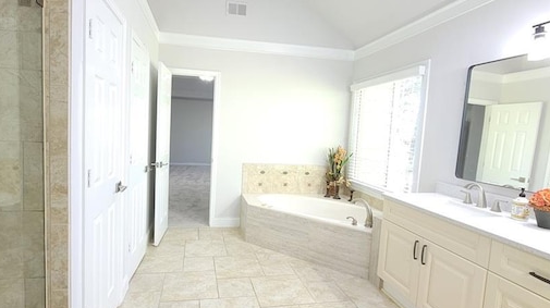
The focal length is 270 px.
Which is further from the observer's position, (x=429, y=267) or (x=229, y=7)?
(x=229, y=7)

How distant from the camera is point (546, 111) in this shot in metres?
1.87

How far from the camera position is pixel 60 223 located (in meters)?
1.16

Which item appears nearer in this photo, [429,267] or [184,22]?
[429,267]

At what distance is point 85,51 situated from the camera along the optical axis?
121cm

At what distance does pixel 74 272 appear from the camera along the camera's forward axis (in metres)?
1.21

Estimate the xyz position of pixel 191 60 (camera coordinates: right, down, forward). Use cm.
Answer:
(-110, -122, 339)

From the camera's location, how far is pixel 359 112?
3.79m

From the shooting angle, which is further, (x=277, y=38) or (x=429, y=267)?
(x=277, y=38)

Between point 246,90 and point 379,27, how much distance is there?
1.74m

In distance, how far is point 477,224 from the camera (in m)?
1.69

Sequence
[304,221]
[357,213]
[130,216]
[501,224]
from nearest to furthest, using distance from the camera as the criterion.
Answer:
1. [501,224]
2. [130,216]
3. [304,221]
4. [357,213]

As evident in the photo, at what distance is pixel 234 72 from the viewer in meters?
3.54

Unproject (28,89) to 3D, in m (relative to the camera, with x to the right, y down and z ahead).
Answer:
(-1.14, -0.30, 1.12)

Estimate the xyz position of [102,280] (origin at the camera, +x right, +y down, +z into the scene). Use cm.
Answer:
(-106, 77, 155)

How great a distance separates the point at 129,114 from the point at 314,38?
2730 mm

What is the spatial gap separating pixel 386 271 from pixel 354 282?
366 mm

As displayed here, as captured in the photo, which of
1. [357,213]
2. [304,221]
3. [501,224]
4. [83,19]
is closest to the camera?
[83,19]

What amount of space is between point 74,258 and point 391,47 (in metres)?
3.51

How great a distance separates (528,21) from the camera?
6.52 feet

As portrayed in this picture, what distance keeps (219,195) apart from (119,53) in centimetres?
228

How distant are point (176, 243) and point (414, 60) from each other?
323 centimetres

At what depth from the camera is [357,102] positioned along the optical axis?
3.83 m
